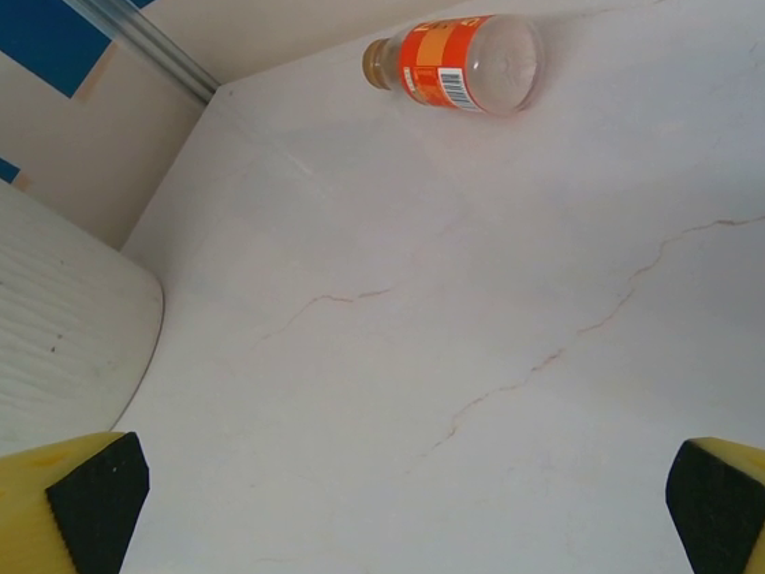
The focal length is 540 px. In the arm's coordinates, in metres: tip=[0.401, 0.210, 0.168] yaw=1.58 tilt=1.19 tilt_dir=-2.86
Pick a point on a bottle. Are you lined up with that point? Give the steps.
Bottle: pixel (478, 63)
Where the gripper would land, going straight down: (641, 569)
Error right in the image: about -0.015 m
Error up in the image: about 0.265 m
Image right, in the arm's axes = (cos(yaw), sin(yaw)) = (cos(1.58), sin(1.58)) = (-0.009, 1.000)
Image up, in the arm's axes = (-sin(yaw), cos(yaw)) = (-1.000, -0.009)
Move = error right * image right + error up * image up = -0.015 * (-0.009, 1.000) + 0.265 * (-1.000, -0.009) = (-0.265, -0.017) m
Goal = tip + move = (0.401, 0.210) + (-0.265, -0.017) = (0.136, 0.193) m
Length of the move = sqrt((-0.265)^2 + (-0.017)^2) = 0.266 m
Lined up (within 0.02 m)? 0.266 >= 0.02, so no
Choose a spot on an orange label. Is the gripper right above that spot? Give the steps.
Orange label: pixel (433, 53)
Where the gripper would land, going straight down: (641, 569)
Error right in the image: about -0.040 m
Error up in the image: about 0.287 m
Image right, in the arm's axes = (cos(yaw), sin(yaw)) = (cos(1.58), sin(1.58)) = (-0.009, 1.000)
Image up, in the arm's axes = (-sin(yaw), cos(yaw)) = (-1.000, -0.009)
Move = error right * image right + error up * image up = -0.040 * (-0.009, 1.000) + 0.287 * (-1.000, -0.009) = (-0.287, -0.043) m
Goal = tip + move = (0.401, 0.210) + (-0.287, -0.043) = (0.114, 0.167) m
Length of the move = sqrt((-0.287)^2 + (-0.043)^2) = 0.290 m
Lined up (within 0.02 m)? 0.290 >= 0.02, so no
